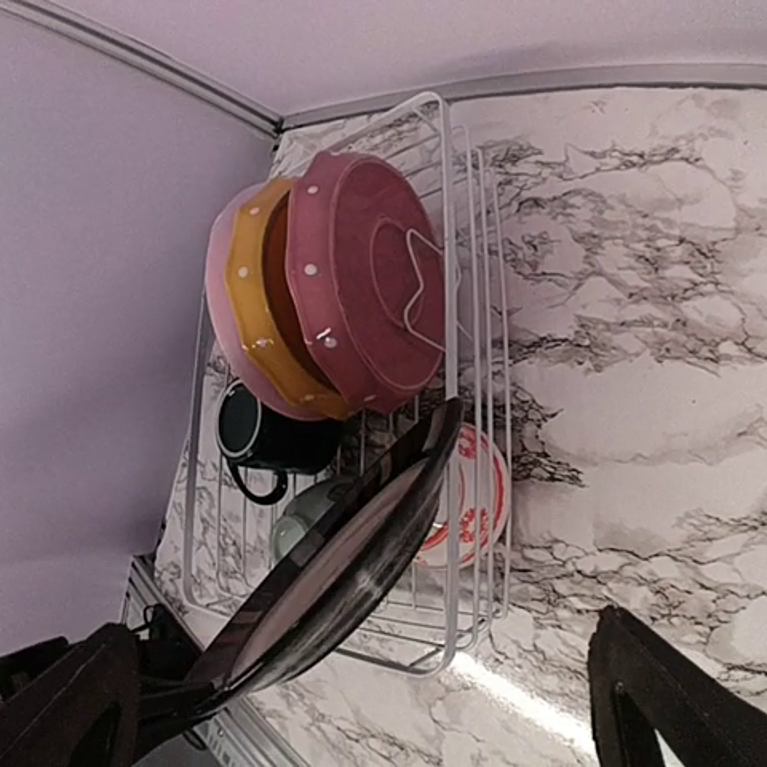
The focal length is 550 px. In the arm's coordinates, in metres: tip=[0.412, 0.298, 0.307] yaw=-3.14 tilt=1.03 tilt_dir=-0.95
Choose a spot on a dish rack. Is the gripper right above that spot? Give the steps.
Dish rack: pixel (397, 638)
Where the gripper would land: (679, 559)
Error right in the image ≈ -0.241 m
Error up in the image ≈ -0.060 m
Image right, in the arm's axes = (cos(yaw), sin(yaw)) = (cos(-3.14), sin(-3.14)) = (-1.000, -0.002)
Image up, in the arm's axes = (-sin(yaw), cos(yaw)) = (0.002, -1.000)
Move = error right × image right + error up × image up = -0.241 × (-1.000, -0.002) + (-0.060) × (0.002, -1.000) = (0.241, 0.060) m
New position = tip + move = (0.412, 0.298) + (0.241, 0.060) = (0.653, 0.358) m
Distance to move = √(0.241² + 0.060²) = 0.248 m
Lined up (within 0.02 m)? 0.248 ≥ 0.02, so no
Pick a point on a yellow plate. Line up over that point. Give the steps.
Yellow plate: pixel (256, 264)
Where the gripper would land: (679, 559)
Error right in the image ≈ -0.189 m
Error up in the image ≈ 0.196 m
Image right, in the arm's axes = (cos(yaw), sin(yaw)) = (cos(-3.14), sin(-3.14)) = (-1.000, -0.002)
Image up, in the arm's axes = (-sin(yaw), cos(yaw)) = (0.002, -1.000)
Move = error right × image right + error up × image up = -0.189 × (-1.000, -0.002) + 0.196 × (0.002, -1.000) = (0.189, -0.196) m
New position = tip + move = (0.412, 0.298) + (0.189, -0.196) = (0.601, 0.102) m
Distance to move = √(0.189² + (-0.196)²) = 0.272 m
Lined up already (within 0.02 m)? 0.272 ≥ 0.02, so no
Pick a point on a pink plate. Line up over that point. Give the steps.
Pink plate: pixel (352, 275)
Where the gripper would land: (679, 559)
Error right in the image ≈ -0.137 m
Error up in the image ≈ 0.182 m
Image right, in the arm's axes = (cos(yaw), sin(yaw)) = (cos(-3.14), sin(-3.14)) = (-1.000, -0.002)
Image up, in the arm's axes = (-sin(yaw), cos(yaw)) = (0.002, -1.000)
Move = error right × image right + error up × image up = -0.137 × (-1.000, -0.002) + 0.182 × (0.002, -1.000) = (0.137, -0.182) m
New position = tip + move = (0.412, 0.298) + (0.137, -0.182) = (0.549, 0.116) m
Distance to move = √(0.137² + (-0.182)²) = 0.228 m
Lined up already (within 0.02 m)? 0.228 ≥ 0.02, so no
